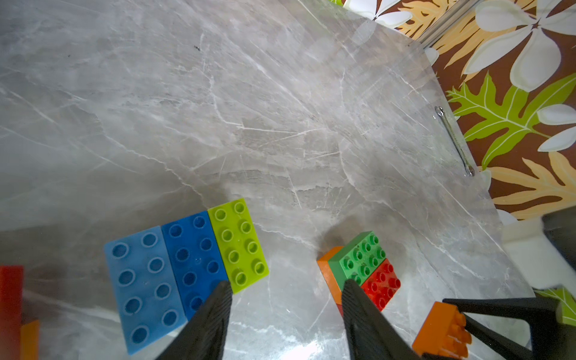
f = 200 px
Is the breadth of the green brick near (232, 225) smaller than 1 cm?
no
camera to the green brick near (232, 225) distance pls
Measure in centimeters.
16
